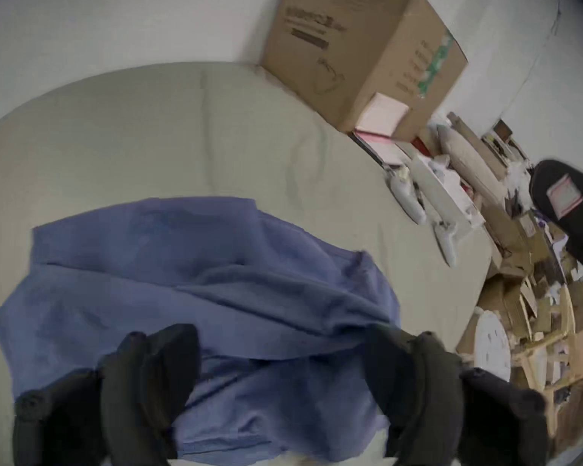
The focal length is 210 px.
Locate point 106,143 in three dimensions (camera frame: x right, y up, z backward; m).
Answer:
(-0.343, 0.170, -0.279)

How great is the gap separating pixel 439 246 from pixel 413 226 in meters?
0.093

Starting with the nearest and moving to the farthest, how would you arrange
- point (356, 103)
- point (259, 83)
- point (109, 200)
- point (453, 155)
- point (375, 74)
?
point (109, 200)
point (375, 74)
point (356, 103)
point (259, 83)
point (453, 155)

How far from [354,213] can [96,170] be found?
46.2 cm

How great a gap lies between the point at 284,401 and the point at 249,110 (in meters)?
0.579

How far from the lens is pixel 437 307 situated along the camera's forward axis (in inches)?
13.46

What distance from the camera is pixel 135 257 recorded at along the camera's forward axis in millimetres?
197

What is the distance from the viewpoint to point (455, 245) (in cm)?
48.6

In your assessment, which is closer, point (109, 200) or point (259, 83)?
point (109, 200)

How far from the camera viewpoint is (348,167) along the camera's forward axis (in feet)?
1.568

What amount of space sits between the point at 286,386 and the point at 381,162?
578 mm

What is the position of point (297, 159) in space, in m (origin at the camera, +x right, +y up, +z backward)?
(0.013, 0.148, -0.419)

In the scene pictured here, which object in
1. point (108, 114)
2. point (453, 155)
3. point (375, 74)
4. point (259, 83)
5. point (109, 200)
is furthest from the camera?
point (453, 155)

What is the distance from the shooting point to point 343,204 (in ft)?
1.286

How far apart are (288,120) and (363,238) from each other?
0.361 metres

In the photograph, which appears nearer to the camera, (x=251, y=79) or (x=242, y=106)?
(x=242, y=106)

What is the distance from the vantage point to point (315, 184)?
396mm

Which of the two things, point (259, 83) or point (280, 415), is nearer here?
point (280, 415)

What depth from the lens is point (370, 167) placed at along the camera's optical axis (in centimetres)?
52.2

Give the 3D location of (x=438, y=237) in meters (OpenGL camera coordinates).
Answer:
(0.371, -0.011, -0.465)

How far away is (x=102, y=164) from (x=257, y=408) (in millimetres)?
415

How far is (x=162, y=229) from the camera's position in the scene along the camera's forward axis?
215mm

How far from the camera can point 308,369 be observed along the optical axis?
192mm
